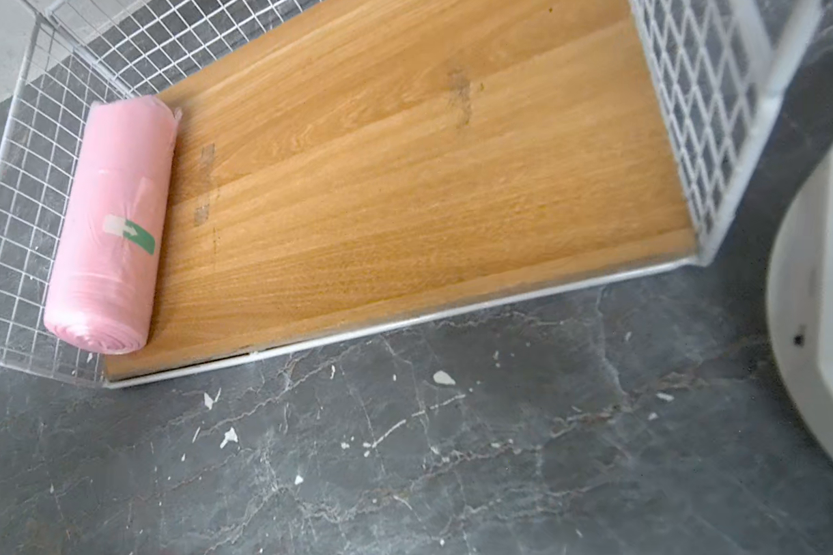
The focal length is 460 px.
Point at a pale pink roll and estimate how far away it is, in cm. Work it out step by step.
Pixel: (107, 255)
Endpoints: (91, 351), (135, 98)
Size in pixels = √((135 - 91)² + (351 - 98)²) = 257 px
Real size ≈ 13.5 cm
Distance = focal length × real size / size in pixels = 460 × 13.5 / 257 = 24.2 cm
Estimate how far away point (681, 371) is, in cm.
15.0
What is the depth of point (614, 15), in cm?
17.8
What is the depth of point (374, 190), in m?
0.21
